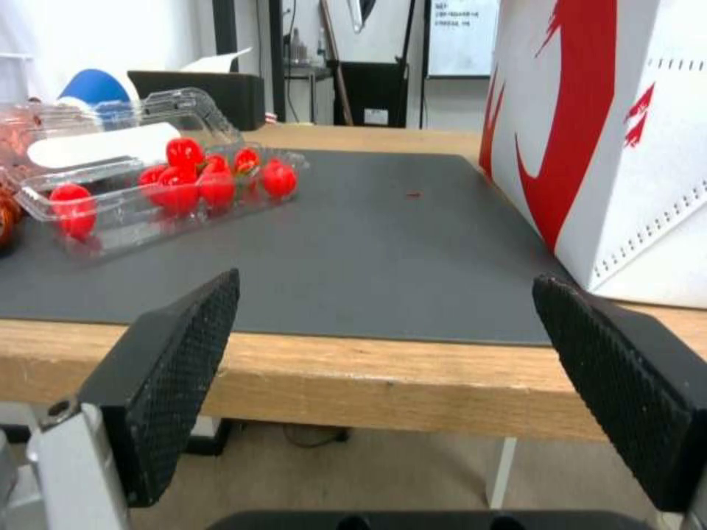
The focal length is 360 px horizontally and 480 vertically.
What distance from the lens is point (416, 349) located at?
0.167m

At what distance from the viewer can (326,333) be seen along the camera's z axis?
17.6 cm

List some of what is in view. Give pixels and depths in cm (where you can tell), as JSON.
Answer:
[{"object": "tomato tray", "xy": [147, 184]}, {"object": "bag", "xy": [612, 139], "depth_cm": 18.3}]

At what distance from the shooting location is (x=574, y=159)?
215 mm

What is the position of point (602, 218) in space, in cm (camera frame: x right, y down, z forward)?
(13.4, -1.9, 19.0)

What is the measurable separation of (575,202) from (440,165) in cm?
26.7

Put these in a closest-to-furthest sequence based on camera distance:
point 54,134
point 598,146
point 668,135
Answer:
point 668,135
point 598,146
point 54,134

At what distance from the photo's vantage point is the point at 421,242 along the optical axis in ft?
0.871

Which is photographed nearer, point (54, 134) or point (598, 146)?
point (598, 146)

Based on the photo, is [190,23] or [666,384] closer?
[666,384]

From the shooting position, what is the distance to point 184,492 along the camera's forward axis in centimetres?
100.2

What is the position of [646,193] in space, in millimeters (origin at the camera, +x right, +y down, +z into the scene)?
(150, -27, 181)

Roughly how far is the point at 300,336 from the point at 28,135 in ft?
1.026

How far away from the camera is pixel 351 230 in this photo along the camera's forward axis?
0.284 meters

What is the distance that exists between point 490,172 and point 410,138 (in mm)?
264

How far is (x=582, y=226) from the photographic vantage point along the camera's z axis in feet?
0.678

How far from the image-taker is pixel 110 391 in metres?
0.069

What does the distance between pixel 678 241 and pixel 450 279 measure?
11.8 cm
